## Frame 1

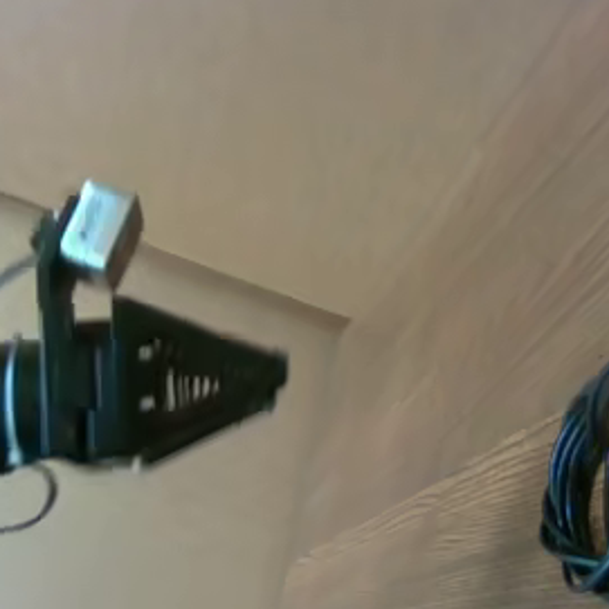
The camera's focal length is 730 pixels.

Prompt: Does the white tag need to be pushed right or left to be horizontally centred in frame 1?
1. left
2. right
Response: 2

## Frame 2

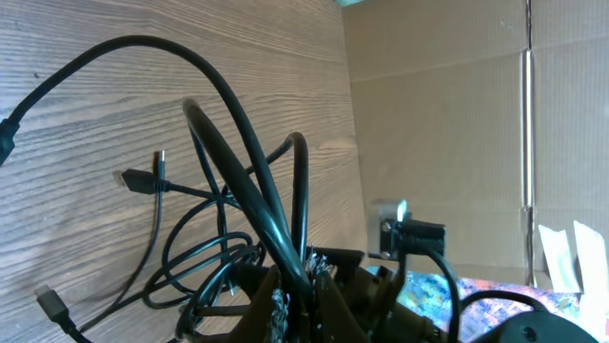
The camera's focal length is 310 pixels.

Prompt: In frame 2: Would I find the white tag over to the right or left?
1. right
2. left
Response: 1

